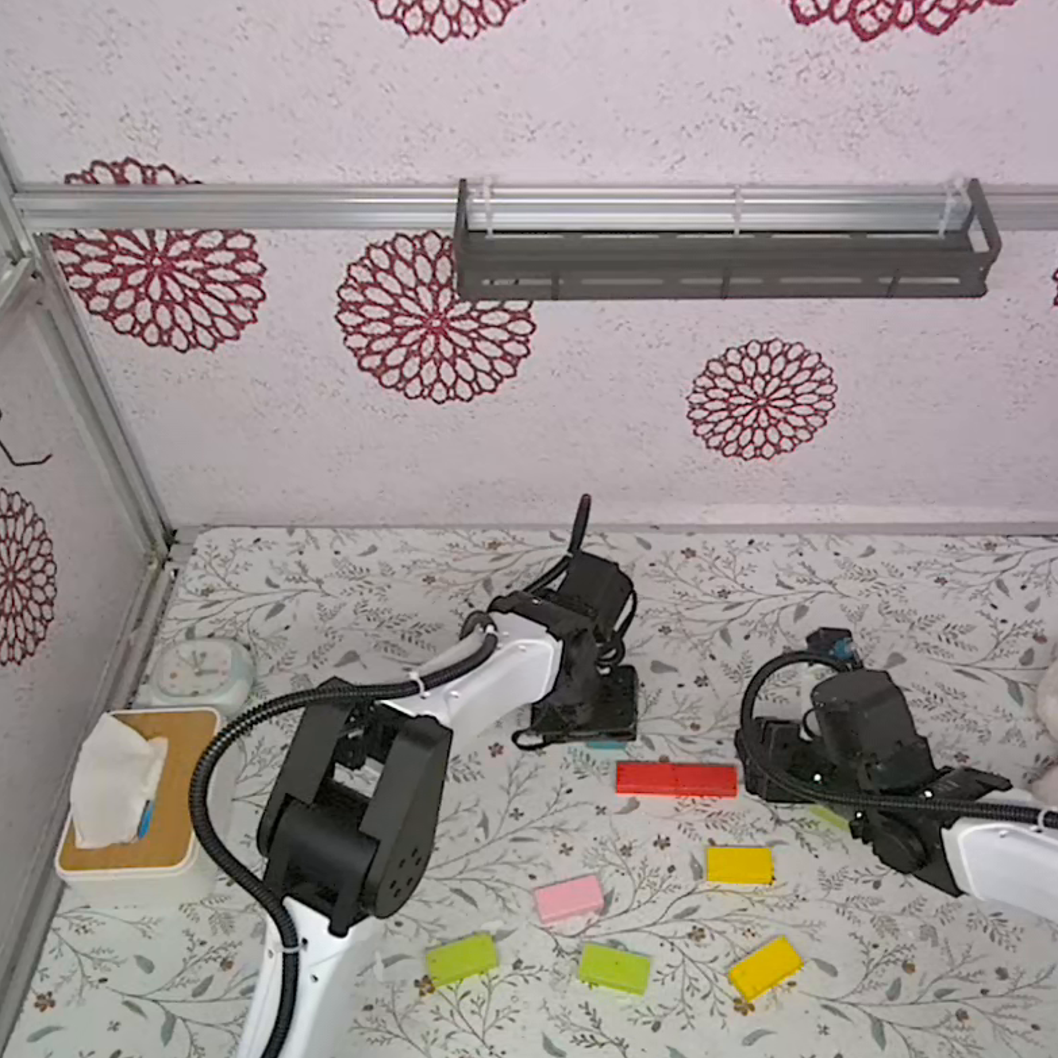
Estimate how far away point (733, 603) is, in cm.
117.3
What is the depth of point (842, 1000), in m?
0.881
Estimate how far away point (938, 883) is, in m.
0.663
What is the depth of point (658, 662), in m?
1.119
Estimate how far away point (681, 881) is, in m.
0.950
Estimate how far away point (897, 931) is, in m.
0.918
